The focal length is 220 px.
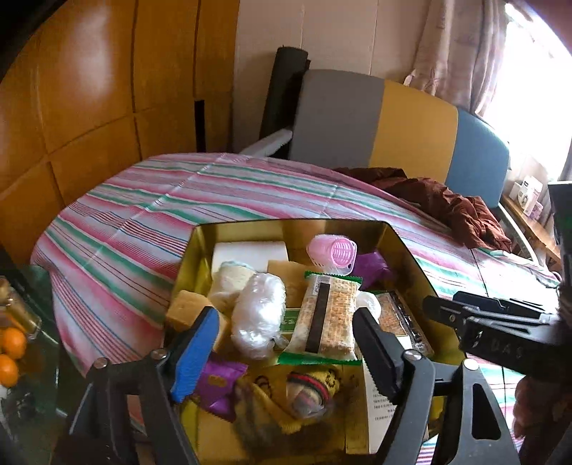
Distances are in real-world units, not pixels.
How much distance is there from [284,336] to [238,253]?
0.455 feet

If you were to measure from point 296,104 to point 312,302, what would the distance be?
106.1 cm

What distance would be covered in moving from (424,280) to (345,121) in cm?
86.9

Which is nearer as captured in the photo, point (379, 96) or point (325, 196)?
point (325, 196)

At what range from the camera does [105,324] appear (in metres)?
0.194

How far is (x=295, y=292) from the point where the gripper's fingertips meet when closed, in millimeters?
95

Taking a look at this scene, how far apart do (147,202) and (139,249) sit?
0.156 metres

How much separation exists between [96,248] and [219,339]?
320mm

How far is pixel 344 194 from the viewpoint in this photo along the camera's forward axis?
457 mm

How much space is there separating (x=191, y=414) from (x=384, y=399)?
16.3 centimetres

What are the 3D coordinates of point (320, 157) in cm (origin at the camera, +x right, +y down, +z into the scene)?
(16.4, -42.9, 94.9)

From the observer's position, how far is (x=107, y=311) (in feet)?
0.681

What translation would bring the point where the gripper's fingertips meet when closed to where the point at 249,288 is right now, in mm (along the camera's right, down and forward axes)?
(-29, -3, 49)

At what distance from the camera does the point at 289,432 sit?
0.395 ft

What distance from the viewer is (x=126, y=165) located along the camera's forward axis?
638 millimetres

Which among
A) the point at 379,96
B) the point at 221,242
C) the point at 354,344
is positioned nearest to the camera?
the point at 354,344

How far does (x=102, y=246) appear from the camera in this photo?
0.290m

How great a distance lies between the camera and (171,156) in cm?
60.2

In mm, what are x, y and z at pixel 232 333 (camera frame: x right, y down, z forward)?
(-40, 63, 155)

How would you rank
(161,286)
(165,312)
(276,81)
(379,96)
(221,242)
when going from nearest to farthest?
(165,312)
(161,286)
(221,242)
(379,96)
(276,81)

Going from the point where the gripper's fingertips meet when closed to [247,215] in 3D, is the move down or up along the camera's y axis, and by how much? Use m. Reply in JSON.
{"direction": "up", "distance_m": 0.095}

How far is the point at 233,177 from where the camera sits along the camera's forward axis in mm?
482

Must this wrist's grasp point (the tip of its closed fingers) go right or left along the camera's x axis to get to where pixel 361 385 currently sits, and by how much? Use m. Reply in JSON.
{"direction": "right", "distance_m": 0.057}

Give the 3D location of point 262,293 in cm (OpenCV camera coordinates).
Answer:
(-1.8, 3.5, 17.4)

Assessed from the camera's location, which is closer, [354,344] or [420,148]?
[354,344]

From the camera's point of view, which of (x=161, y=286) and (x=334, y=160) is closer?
(x=161, y=286)

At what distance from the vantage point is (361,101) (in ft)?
2.515
